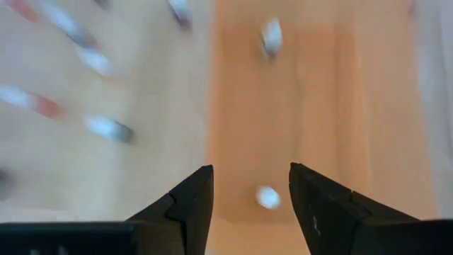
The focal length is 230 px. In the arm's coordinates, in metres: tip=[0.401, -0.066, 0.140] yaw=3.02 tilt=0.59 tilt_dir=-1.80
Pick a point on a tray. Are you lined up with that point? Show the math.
Tray: pixel (258, 127)
Spot straight below the gripper: (229, 179)
Gap right in the image ≈ 0.033 m
Gap up in the image ≈ 0.055 m
Image right, in the arm's axes = (cos(yaw), sin(yaw)) = (cos(3.02), sin(3.02)) = (-0.993, 0.121)
Image up, in the arm's axes = (-sin(yaw), cos(yaw)) = (-0.121, -0.993)
Move = gap right · image right + gap up · image up = 0.033 · (-0.993, 0.121) + 0.055 · (-0.121, -0.993) = (-0.039, -0.051) m
New position = tip + move = (0.401, -0.066) + (-0.039, -0.051) = (0.362, -0.117) m
Distance to move = √((-0.039)² + (-0.051)²) = 0.064 m
Lined up (within 0.02 m)? 0.064 ≥ 0.02, so no
